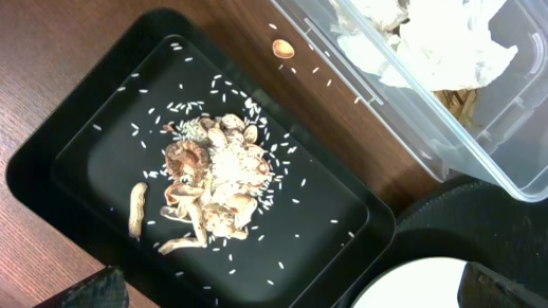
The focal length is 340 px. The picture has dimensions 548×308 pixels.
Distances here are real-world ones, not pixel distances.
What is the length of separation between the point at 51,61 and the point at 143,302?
0.743 feet

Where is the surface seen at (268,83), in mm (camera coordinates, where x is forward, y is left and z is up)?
(314, 5, 64)

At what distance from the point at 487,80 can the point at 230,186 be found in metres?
0.251

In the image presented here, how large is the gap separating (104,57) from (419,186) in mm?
298

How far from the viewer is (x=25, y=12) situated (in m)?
0.298

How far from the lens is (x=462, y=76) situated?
0.947 feet

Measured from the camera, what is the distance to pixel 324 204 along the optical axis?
1.062 feet

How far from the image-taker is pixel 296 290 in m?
0.330

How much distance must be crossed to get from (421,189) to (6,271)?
389mm

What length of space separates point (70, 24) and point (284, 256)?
10.83 inches

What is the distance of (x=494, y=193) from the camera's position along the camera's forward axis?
33.5 centimetres

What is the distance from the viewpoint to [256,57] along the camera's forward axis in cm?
31.2

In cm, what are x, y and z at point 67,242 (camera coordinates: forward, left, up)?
(31.5, 18.4, -8.0)

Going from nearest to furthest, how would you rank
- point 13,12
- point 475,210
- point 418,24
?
point 418,24 < point 13,12 < point 475,210

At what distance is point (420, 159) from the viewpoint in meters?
0.328

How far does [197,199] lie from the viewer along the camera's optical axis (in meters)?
0.308

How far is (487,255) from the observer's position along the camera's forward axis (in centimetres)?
34.1

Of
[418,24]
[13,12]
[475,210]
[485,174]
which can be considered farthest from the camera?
[475,210]

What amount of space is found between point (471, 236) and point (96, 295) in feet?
1.172

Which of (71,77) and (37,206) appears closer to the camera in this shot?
(37,206)

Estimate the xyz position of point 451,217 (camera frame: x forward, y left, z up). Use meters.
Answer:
(0.334, -0.180, -0.064)
